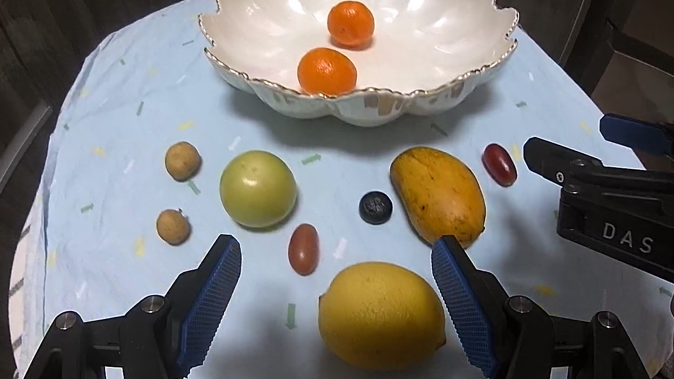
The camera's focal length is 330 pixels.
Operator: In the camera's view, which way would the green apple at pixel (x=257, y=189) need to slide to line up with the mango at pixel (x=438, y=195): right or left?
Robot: right
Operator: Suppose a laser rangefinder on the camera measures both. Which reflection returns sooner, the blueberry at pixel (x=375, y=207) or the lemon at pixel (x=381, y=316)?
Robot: the lemon
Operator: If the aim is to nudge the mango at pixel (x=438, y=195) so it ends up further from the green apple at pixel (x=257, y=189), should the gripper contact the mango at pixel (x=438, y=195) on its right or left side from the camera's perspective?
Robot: left
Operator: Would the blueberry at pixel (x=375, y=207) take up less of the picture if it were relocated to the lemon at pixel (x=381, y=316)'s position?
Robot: no
